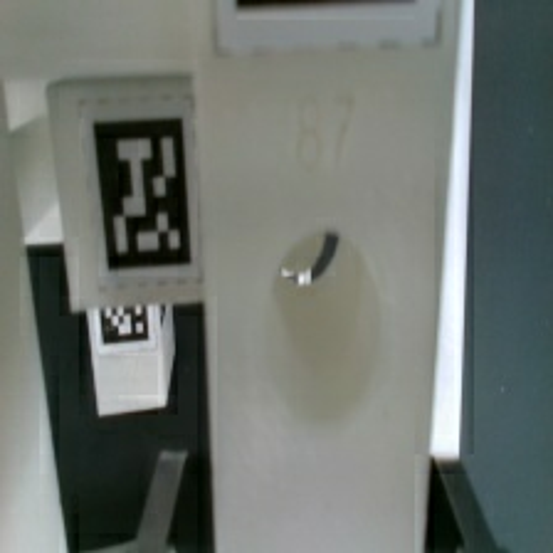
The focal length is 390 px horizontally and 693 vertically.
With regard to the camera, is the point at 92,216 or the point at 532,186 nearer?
the point at 92,216

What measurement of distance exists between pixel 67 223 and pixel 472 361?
0.208 metres

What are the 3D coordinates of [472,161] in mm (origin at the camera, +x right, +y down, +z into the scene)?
(97, -31, 198)

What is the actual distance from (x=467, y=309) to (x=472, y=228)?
0.026m

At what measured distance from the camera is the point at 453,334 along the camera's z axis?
0.186 m

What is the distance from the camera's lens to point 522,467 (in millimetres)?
239

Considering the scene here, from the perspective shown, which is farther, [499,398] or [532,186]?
[499,398]

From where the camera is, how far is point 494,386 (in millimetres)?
226

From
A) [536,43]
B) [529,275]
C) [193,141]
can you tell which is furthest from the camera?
[529,275]

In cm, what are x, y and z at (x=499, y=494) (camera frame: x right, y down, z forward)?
(13.6, 7.8, 24.3)

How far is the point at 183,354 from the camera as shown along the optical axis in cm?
21.1

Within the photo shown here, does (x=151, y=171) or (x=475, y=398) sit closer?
(x=151, y=171)

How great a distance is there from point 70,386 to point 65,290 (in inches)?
1.25

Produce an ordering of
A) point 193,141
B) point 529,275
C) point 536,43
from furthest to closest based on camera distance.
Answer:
point 529,275
point 536,43
point 193,141

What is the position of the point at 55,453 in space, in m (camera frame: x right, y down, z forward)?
(-0.126, 0.057, 0.219)

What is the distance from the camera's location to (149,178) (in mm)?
92

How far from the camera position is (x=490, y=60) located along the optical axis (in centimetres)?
18.8

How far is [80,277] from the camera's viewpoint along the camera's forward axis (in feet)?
0.315

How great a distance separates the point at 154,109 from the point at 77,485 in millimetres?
184

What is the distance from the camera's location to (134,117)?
0.089 m

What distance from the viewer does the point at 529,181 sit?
20.2cm

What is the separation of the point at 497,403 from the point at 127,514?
8.65 inches

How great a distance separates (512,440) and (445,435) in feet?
0.223
